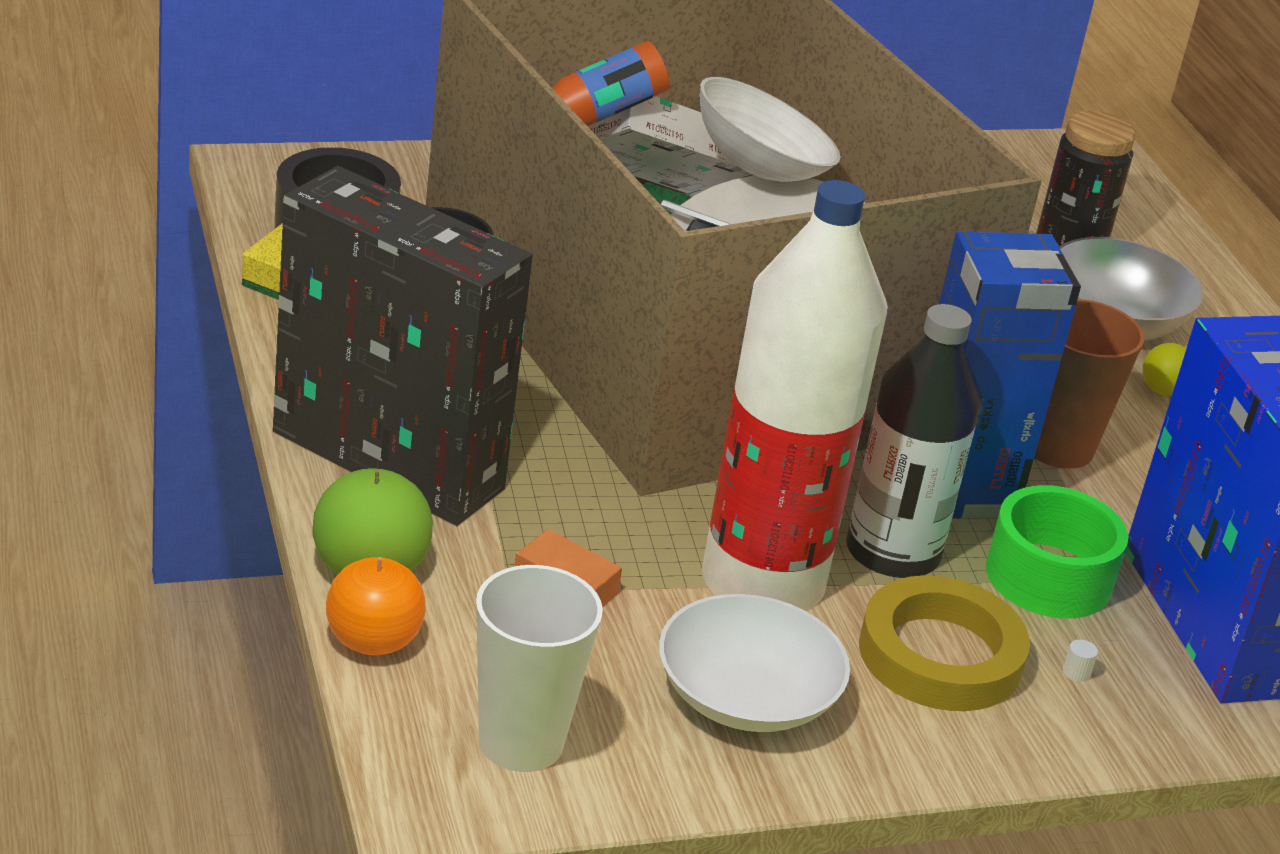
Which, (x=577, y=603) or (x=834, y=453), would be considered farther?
(x=834, y=453)

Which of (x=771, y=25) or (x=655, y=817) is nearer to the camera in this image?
(x=655, y=817)

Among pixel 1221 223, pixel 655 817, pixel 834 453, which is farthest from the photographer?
pixel 1221 223

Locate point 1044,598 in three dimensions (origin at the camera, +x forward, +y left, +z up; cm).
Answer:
(167.2, -28.3, -12.0)

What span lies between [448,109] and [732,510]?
0.49 m

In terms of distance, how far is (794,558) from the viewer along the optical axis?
1612mm

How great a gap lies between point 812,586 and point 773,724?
0.517ft

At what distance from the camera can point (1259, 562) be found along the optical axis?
1.57 metres

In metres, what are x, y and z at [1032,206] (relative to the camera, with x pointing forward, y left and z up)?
(1.751, -0.288, 0.162)

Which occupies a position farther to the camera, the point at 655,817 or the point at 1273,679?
the point at 1273,679

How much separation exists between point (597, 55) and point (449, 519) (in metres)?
0.50

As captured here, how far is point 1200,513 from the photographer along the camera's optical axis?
1.64 meters

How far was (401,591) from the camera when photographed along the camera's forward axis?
1527mm

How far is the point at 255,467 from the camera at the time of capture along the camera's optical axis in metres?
2.46

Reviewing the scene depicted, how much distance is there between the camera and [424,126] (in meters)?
2.28

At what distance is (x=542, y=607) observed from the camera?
1.48m

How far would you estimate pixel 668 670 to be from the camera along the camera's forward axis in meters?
1.53

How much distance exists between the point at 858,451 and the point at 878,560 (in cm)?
14.7

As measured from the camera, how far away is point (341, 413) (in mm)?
1690

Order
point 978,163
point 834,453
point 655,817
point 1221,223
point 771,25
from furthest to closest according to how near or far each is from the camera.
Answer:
point 1221,223 → point 771,25 → point 978,163 → point 834,453 → point 655,817

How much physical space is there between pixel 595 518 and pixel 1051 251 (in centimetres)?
37.4

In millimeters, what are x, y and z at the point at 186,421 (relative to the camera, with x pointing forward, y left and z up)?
(2403, 456, 6)

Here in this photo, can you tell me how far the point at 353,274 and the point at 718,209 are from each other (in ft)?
1.20
